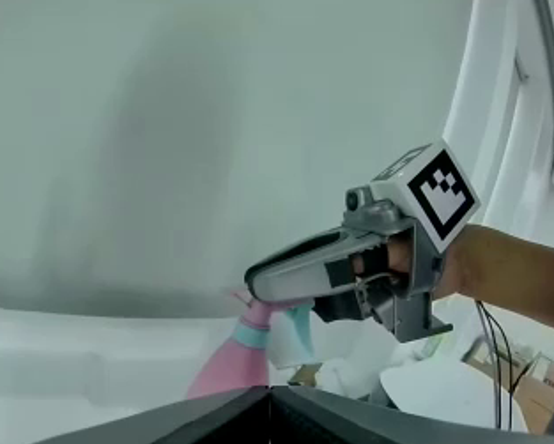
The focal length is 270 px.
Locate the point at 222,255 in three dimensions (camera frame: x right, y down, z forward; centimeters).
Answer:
(-13.2, 8.0, 62.7)

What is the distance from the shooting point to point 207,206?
57.6 cm

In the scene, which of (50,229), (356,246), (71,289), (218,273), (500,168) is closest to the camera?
(356,246)

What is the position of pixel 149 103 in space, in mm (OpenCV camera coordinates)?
(-232, -226, 455)

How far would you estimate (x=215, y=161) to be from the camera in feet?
1.834

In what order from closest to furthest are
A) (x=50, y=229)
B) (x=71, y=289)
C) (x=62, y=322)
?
(x=62, y=322), (x=50, y=229), (x=71, y=289)

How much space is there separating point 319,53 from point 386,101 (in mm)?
297

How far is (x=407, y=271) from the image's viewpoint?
0.634 feet

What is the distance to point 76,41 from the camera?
1.156ft

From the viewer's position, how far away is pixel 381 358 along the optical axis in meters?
1.021

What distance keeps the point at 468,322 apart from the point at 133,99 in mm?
2151

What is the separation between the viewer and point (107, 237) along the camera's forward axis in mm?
469

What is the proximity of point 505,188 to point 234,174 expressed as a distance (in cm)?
191.0

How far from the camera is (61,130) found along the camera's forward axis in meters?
0.379

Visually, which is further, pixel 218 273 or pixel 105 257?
pixel 218 273

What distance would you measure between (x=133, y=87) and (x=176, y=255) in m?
0.350

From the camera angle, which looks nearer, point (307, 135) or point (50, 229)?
point (50, 229)

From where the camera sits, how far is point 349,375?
1.084m

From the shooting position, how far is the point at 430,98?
93.0 cm

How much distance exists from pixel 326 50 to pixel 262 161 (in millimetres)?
337

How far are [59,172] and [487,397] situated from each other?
1859 millimetres

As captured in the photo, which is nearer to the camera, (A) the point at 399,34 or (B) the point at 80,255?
(B) the point at 80,255

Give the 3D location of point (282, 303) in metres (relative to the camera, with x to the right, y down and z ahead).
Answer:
(0.004, 0.063, 0.200)
